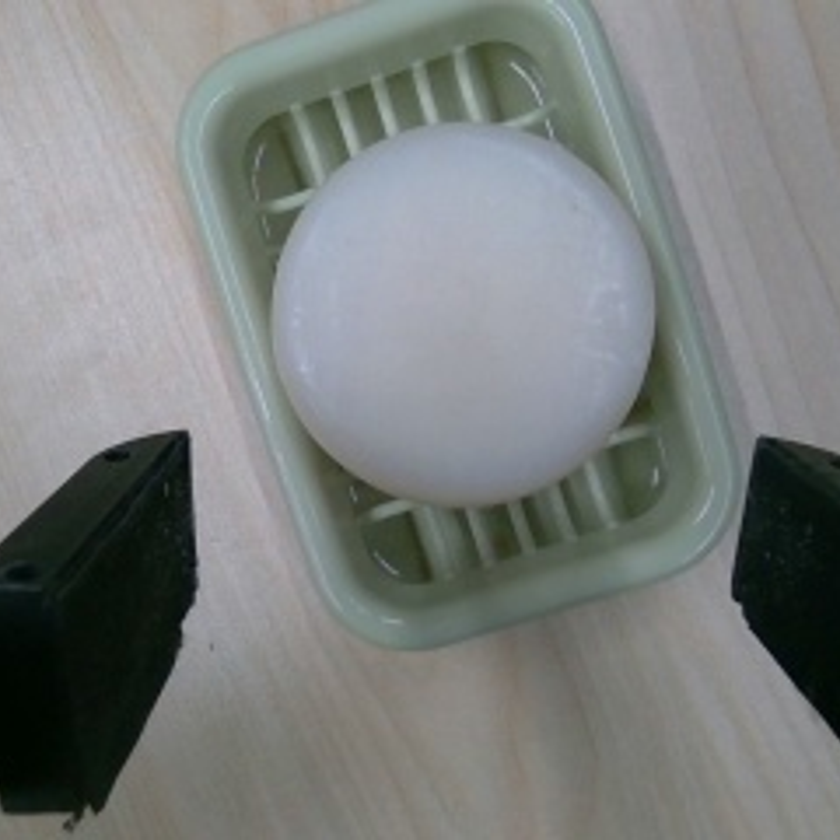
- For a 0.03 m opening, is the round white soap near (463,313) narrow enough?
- Nope.
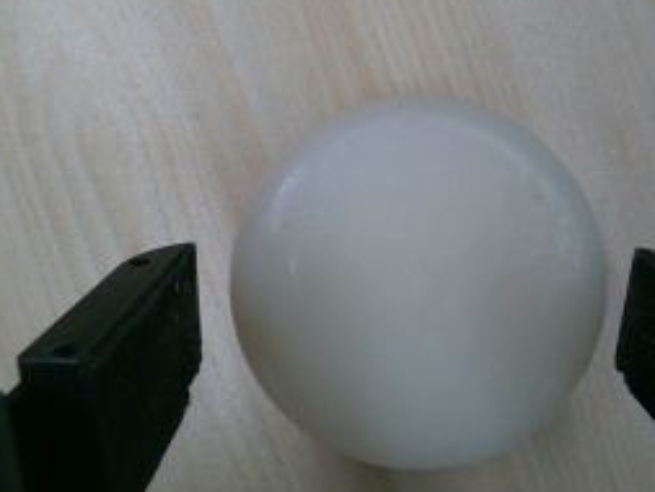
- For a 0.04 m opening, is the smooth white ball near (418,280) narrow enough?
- Nope.
